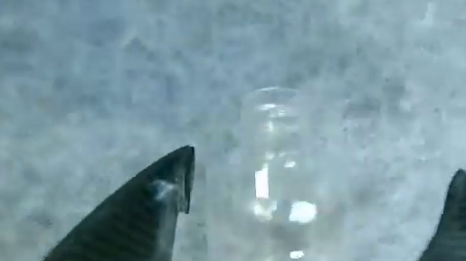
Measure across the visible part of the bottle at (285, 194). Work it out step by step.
True span ≈ 4.5 cm
Opposite edges: (208, 196), (341, 193)
Span in pixels = √((341 − 208)² + (196 − 193)²) = 133 px
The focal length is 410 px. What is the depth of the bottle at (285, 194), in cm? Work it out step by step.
Distance from the camera = focal length × true span / span in pixels = 410 × 4.5 / 133 = 13.9 cm
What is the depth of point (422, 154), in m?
0.13
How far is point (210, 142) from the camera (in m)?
0.13
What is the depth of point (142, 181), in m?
0.10
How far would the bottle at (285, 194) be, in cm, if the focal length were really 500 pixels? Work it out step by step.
Distance from the camera = focal length × true span / span in pixels = 500 × 4.5 / 133 = 16.9 cm
